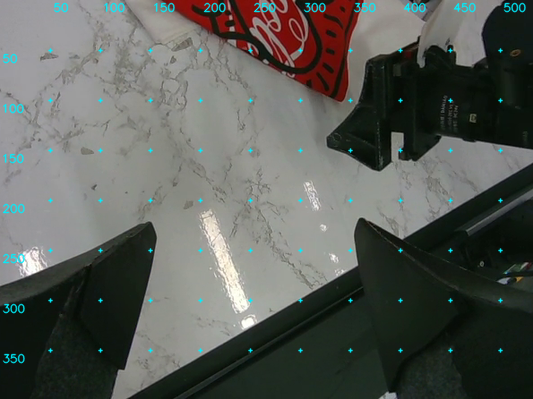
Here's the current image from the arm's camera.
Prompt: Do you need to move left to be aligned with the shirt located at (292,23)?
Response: no

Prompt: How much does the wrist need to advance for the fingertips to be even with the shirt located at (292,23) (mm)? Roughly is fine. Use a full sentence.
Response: Moving straight along its axis, the tool tip reaches the level of the shirt located at (292,23) after 319 millimetres.

